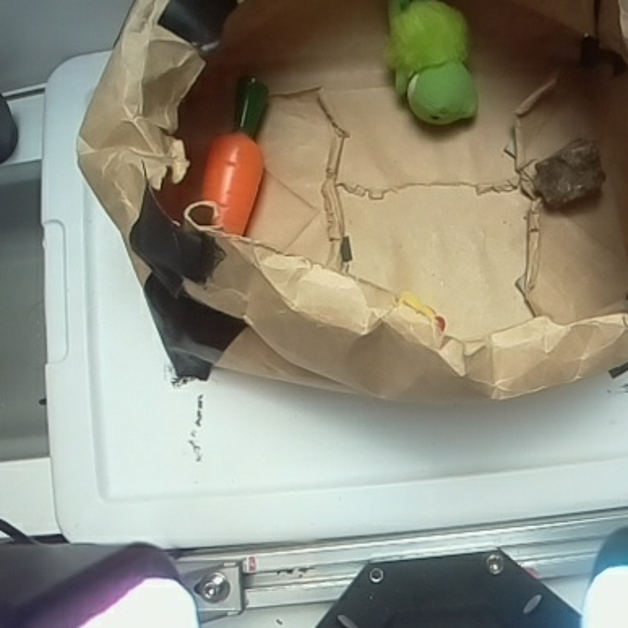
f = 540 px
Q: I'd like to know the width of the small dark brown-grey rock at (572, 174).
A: 3.6 cm
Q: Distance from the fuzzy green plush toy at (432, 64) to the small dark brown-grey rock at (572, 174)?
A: 9.3 cm
